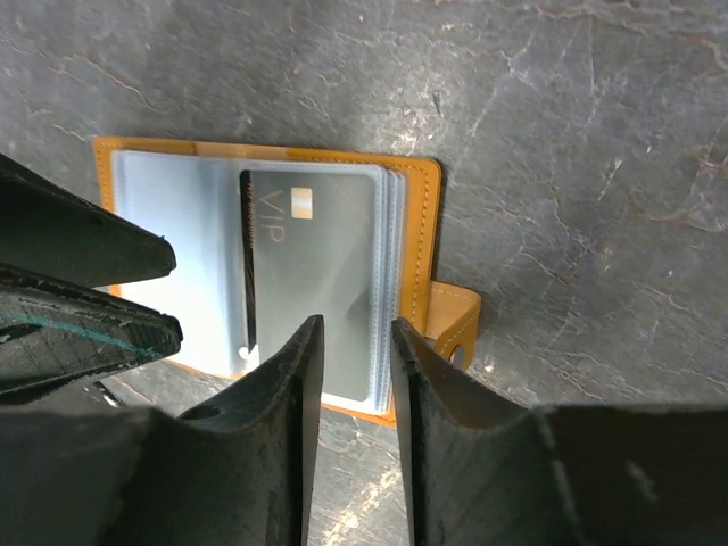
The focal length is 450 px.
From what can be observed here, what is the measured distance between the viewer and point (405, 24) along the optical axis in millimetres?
141

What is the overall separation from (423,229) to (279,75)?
0.078 meters

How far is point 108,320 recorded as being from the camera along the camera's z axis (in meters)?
0.116

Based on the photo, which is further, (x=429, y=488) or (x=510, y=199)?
(x=510, y=199)

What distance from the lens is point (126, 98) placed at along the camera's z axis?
0.639 feet

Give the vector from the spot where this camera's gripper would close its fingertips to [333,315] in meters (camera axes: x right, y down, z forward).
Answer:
(-0.009, -0.002, 0.020)

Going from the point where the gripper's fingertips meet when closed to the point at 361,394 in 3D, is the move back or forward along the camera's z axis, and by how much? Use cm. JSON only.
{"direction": "forward", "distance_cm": 2.5}

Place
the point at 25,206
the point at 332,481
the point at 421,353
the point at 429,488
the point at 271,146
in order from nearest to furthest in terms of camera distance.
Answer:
the point at 429,488 → the point at 421,353 → the point at 25,206 → the point at 271,146 → the point at 332,481

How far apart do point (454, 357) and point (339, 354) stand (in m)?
0.049

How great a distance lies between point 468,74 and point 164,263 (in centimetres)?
12.1

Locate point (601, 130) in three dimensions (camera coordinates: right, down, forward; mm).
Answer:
(69, -42, 127)

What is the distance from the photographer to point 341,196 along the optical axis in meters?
0.157

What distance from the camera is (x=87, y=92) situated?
0.667ft

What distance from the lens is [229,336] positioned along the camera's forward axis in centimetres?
19.3

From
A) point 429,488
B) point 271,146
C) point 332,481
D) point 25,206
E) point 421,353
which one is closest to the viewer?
point 429,488

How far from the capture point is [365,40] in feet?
0.483

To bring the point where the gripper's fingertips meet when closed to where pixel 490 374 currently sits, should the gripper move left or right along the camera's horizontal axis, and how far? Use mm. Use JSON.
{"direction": "right", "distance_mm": 48}

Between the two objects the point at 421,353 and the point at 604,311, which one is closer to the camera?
the point at 421,353

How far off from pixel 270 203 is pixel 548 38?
0.345 feet

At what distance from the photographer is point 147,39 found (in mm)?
182

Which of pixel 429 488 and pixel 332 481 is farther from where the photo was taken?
pixel 332 481

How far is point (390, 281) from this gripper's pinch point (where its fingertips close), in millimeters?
21

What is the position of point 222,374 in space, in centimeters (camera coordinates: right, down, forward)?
(-6.3, 4.5, 20.1)

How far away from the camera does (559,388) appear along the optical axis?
0.492ft

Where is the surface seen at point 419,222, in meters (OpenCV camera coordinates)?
(0.019, -0.018, 0.152)

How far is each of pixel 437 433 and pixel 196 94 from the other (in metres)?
0.170

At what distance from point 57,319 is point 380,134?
0.110m
